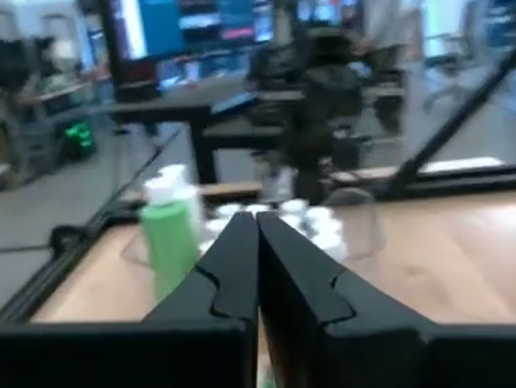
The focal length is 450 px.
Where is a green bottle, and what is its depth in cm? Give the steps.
Location: (166, 220)
Opposite edges: (147, 241), (191, 232)
Size in the image = sqrt((191 - 147)^2 + (241 - 232)^2) = 45 px
True size: about 4.7 cm
Distance from the camera = focal length * true size / size in the image = 450 * 4.7 / 45 = 47.0 cm
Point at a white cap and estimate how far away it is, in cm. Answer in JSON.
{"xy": [159, 185], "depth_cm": 46.5}
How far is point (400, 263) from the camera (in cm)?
55.5
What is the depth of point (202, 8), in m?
1.48
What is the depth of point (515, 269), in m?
0.50
